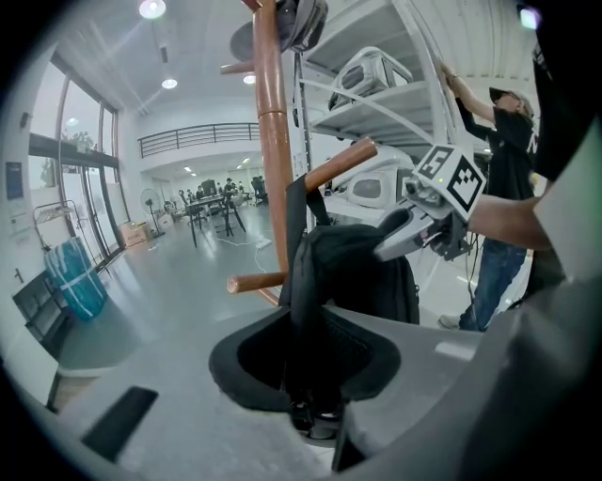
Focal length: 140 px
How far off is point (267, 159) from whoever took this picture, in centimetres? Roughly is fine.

14 centimetres

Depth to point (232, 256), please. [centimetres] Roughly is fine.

179 centimetres

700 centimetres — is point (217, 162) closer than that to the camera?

Yes

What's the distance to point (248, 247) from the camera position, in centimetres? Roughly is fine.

200 centimetres

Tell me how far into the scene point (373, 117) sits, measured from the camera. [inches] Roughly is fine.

20 inches

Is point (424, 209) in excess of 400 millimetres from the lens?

No

